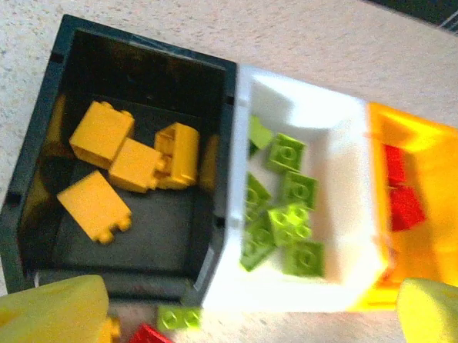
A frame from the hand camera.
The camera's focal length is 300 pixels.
Q1. The gripper tips — how far from the black bin located at (31, 175) (inches)? Format: JSON
A1. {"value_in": 5.7}

Q2. The gripper tips — how far from the yellow bin located at (442, 237) (inches)? Format: JSON
A2. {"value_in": 11.1}

Q3. The gripper tips — how far from the white bin located at (342, 168) (inches)? Format: JSON
A3. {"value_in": 7.8}

